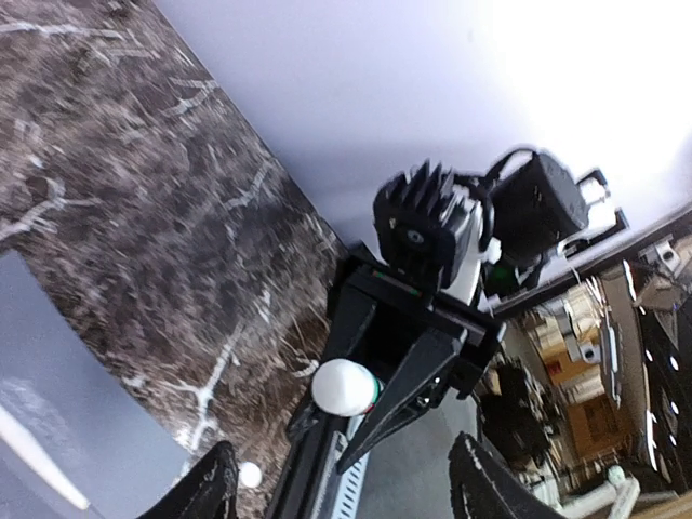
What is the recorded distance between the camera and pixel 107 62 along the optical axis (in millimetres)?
368

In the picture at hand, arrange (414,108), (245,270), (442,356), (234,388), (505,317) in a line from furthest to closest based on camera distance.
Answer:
(505,317)
(414,108)
(245,270)
(234,388)
(442,356)

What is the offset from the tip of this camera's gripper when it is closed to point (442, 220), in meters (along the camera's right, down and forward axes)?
(0.034, -0.068, 0.030)

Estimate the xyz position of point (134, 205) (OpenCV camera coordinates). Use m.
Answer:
(-0.203, -0.056, 0.334)

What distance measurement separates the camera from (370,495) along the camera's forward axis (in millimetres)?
407

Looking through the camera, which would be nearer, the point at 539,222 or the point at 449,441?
the point at 539,222

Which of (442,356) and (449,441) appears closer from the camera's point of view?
(442,356)

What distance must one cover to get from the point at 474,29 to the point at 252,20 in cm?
39.4

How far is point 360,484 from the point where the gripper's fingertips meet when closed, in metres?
0.39

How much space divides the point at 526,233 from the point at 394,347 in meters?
0.10

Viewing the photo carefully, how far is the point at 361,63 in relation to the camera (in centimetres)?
58.0

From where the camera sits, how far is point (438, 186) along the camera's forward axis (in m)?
0.13

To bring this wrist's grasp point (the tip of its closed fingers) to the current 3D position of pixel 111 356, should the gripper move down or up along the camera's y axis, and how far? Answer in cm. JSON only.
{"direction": "down", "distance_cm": 2.2}

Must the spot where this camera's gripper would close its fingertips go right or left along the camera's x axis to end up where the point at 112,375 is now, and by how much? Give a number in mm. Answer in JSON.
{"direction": "left", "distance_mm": 178}

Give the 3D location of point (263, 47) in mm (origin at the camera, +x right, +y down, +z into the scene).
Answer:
(-134, -393, 596)

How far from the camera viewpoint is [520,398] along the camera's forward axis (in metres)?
3.04

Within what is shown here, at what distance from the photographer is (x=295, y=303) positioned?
0.49m

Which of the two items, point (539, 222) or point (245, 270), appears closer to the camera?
point (539, 222)

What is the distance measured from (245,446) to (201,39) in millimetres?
695

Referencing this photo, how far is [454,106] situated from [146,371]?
23.45 inches

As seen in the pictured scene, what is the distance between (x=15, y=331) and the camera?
190 mm

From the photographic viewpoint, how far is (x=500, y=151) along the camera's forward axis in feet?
1.97

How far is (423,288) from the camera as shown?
188 millimetres

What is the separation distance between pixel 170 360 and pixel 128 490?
121mm

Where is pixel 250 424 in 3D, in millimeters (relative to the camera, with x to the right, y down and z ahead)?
(-84, 159, 333)

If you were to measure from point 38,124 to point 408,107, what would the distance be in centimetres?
55.2

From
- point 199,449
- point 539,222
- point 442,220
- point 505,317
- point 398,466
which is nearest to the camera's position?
point 442,220
